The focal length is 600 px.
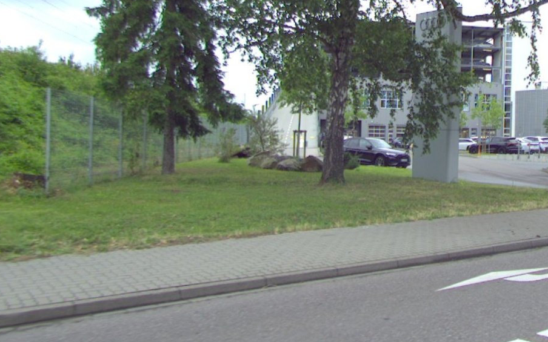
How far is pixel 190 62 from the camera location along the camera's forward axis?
62.5 ft

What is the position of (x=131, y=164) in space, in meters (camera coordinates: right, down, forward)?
(-4.21, -0.19, 19.17)

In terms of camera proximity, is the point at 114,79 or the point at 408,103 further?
the point at 408,103

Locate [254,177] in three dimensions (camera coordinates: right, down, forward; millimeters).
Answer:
(-502, 174, 17447)

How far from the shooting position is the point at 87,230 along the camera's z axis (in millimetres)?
9294

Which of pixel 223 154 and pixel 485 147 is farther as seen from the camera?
pixel 485 147

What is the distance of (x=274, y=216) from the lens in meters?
11.2

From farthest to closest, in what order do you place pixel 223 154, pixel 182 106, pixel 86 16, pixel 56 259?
pixel 223 154 > pixel 86 16 > pixel 182 106 > pixel 56 259

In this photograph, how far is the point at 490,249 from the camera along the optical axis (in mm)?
8863

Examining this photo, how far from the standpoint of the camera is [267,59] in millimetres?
18487

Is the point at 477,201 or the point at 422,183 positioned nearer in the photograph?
the point at 477,201

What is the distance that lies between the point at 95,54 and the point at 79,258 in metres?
12.1

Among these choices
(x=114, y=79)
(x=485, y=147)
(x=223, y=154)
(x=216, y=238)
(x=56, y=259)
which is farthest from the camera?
(x=485, y=147)

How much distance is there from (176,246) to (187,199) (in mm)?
4579

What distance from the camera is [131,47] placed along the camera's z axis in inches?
791

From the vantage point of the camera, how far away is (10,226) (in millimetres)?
9332

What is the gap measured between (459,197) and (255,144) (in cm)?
1465

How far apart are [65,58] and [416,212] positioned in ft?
125

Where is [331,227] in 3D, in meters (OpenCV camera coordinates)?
(1.01, 0.93, 10.33)

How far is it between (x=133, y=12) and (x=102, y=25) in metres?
0.95

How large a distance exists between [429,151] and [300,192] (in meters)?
4.82

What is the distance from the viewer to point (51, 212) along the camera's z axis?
1087cm

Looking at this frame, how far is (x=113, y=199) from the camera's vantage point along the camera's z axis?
12.9 meters
